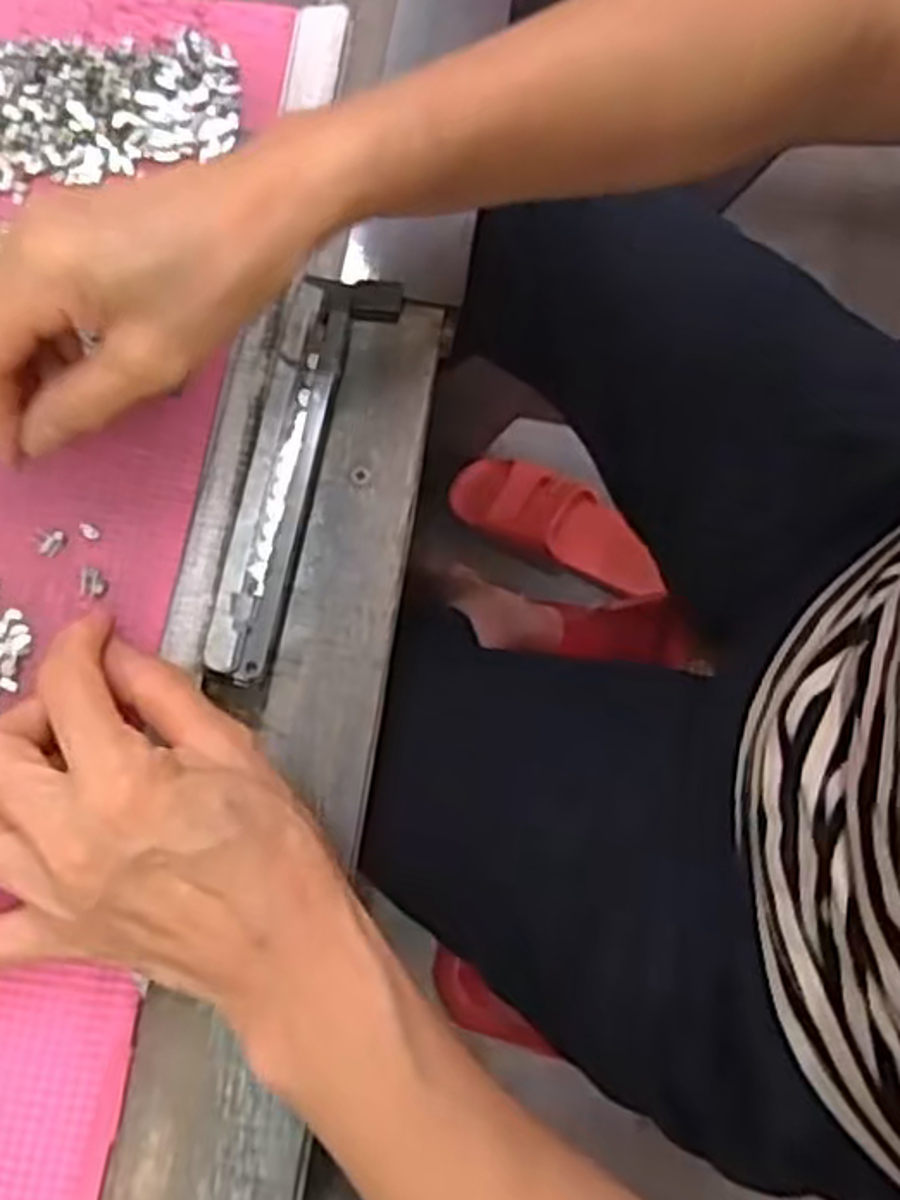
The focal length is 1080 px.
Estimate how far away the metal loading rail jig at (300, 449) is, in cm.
39.1
